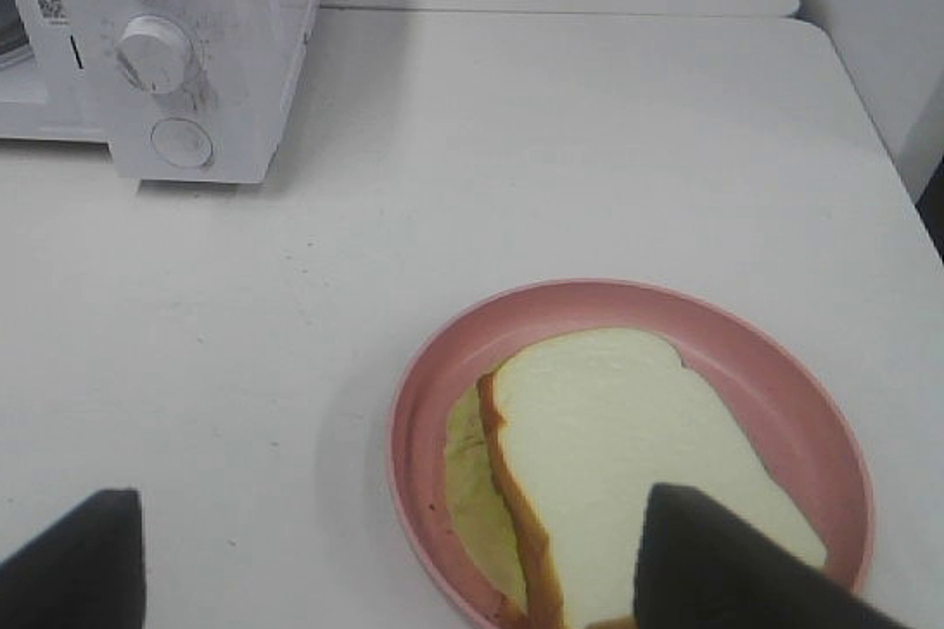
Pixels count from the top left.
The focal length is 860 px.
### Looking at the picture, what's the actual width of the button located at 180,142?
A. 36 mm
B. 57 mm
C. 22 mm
A. 36 mm

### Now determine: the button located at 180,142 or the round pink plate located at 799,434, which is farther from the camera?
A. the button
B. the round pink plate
A. the button

